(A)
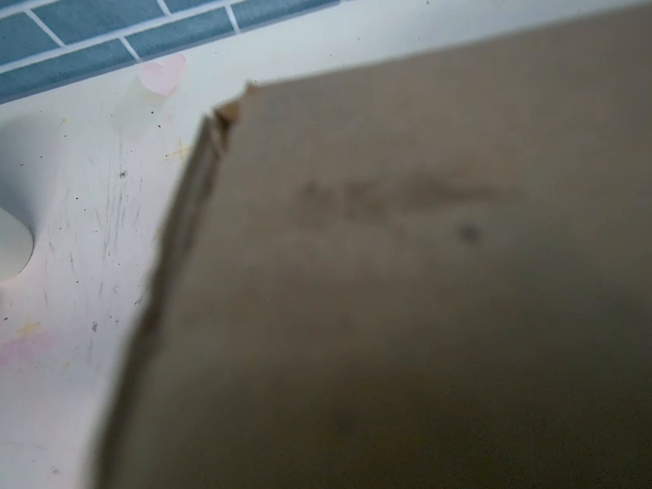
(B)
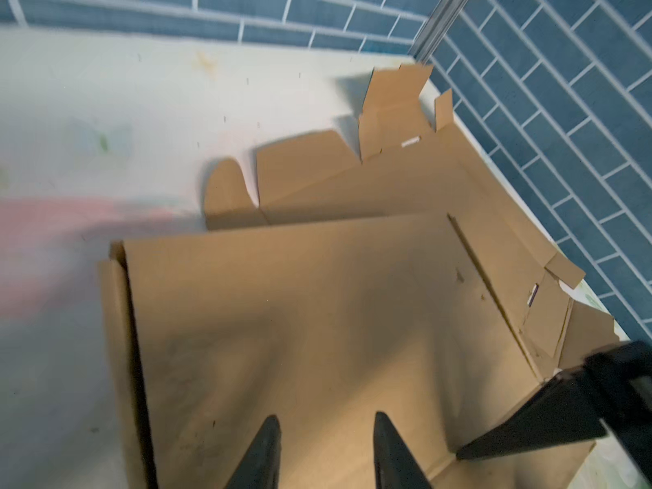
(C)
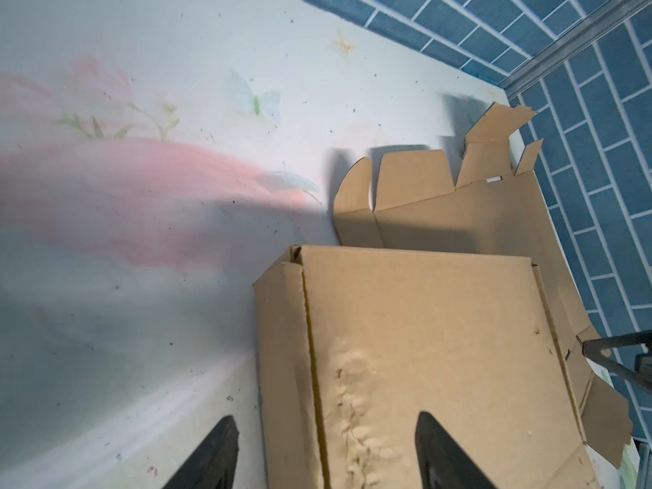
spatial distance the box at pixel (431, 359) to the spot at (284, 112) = 205 millimetres
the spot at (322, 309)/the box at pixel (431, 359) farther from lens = the box at pixel (431, 359)
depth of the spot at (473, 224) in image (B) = 407 millimetres
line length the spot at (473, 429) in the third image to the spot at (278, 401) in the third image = 124 millimetres
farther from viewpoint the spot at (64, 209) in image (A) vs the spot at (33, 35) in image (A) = the spot at (33, 35) in image (A)
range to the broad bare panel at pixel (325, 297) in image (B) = 174 millimetres
